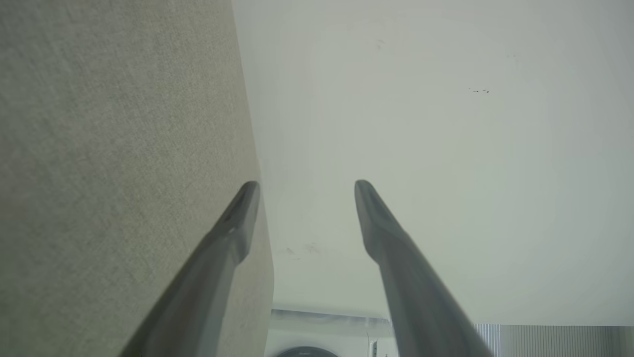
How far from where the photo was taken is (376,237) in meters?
0.080

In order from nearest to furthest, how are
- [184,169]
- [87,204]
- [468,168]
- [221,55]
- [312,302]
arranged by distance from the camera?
[87,204] → [184,169] → [221,55] → [468,168] → [312,302]

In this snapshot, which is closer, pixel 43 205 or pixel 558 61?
pixel 43 205

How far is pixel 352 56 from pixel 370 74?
0.192 feet

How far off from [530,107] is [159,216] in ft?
2.616

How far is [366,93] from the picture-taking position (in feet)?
1.942

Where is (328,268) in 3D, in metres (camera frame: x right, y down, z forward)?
(0.058, 0.421, 1.029)

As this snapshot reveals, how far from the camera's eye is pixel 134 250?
0.158m

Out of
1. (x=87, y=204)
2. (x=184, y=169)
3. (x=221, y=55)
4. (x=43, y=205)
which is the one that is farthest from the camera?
(x=221, y=55)

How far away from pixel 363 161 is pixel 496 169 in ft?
1.291

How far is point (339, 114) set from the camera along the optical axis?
2.048ft

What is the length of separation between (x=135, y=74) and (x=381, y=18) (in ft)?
1.640

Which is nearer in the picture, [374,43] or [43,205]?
[43,205]

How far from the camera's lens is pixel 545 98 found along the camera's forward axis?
57.0 centimetres

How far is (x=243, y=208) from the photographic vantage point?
91mm

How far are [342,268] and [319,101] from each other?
2.378 ft

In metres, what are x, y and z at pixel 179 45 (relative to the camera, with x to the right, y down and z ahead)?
(-0.109, -0.100, 0.193)

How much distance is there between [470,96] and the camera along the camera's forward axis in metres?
0.582

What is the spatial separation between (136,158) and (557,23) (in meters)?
0.775

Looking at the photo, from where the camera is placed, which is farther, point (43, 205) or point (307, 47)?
point (307, 47)

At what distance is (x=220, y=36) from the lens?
0.267 meters

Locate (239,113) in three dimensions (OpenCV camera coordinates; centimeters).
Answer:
(-10.1, -7.6, 32.8)

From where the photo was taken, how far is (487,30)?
0.499 metres
